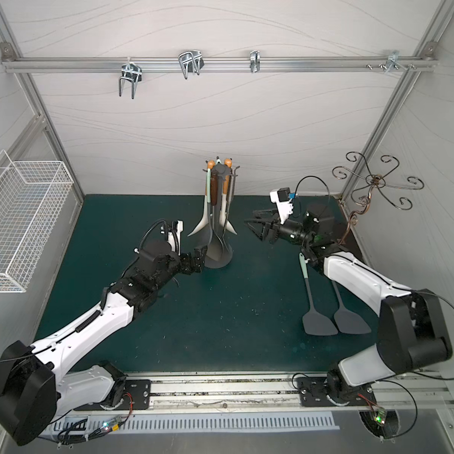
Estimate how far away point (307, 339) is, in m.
0.843
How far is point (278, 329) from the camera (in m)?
0.868
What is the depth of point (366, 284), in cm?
53.0
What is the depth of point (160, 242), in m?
0.630
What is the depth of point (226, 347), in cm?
83.4
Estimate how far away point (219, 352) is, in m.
0.825
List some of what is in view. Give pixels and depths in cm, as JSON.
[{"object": "grey spatula mint handle", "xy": [314, 324], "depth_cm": 85.3}, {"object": "steel turner wood handle", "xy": [217, 171], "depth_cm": 73.7}, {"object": "copper mug tree stand", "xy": [366, 190], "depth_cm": 86.4}]
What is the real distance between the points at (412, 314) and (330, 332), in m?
0.369
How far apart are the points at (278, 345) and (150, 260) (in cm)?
51.4
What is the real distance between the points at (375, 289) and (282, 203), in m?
0.303
